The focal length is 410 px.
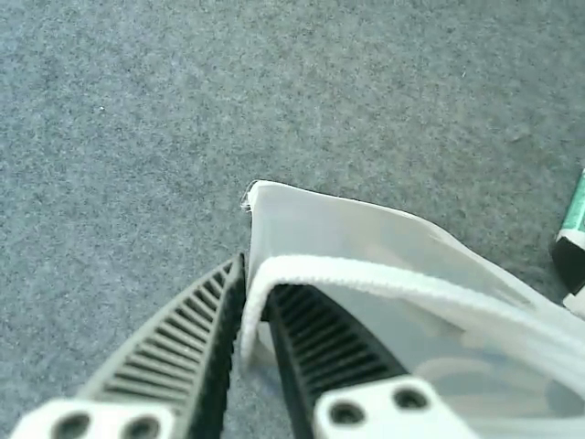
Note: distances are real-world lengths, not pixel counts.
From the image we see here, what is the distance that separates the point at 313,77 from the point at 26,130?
0.19m

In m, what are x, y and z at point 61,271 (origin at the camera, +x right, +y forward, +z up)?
(-0.143, 0.258, -0.030)

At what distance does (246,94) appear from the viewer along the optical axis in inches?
11.01

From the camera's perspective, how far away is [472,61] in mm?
290

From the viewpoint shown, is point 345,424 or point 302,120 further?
point 302,120

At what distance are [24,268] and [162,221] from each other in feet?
0.29

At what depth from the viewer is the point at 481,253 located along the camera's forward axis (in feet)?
0.89

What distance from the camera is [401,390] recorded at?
3.12 inches

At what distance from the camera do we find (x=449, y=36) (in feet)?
0.96

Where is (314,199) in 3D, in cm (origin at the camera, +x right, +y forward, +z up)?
(1.5, 25.9, 1.5)

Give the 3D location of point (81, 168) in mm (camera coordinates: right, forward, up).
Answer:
(-135, 267, 35)

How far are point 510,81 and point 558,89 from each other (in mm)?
35

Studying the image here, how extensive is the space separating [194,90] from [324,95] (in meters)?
0.09

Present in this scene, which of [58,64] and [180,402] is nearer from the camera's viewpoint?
[180,402]

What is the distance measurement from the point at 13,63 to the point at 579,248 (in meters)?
0.38

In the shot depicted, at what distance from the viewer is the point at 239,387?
0.26m

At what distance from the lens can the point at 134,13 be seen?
0.28 metres

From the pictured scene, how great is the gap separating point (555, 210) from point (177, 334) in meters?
0.27

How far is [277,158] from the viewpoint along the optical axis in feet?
0.90

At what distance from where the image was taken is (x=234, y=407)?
0.843 ft
